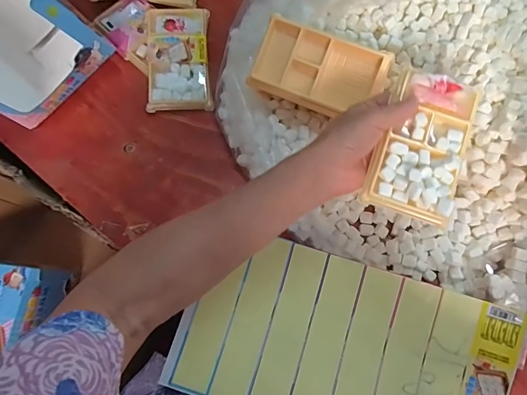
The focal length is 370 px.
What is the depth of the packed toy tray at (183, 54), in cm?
47.3
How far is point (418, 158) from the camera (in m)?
0.315
